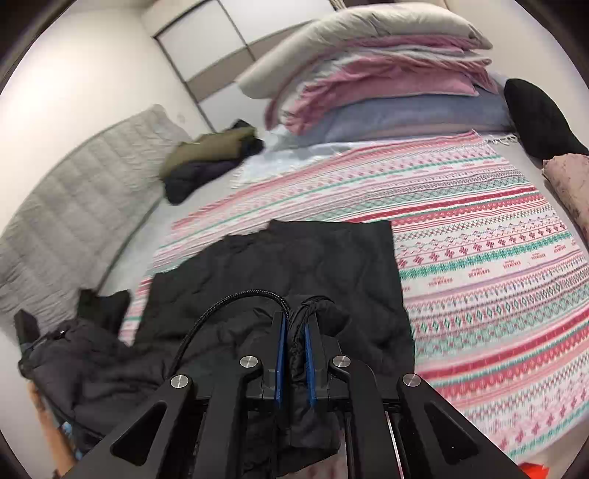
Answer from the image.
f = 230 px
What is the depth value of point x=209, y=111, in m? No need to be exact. That's 1.82 metres.
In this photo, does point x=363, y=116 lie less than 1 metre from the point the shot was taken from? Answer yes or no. Yes.
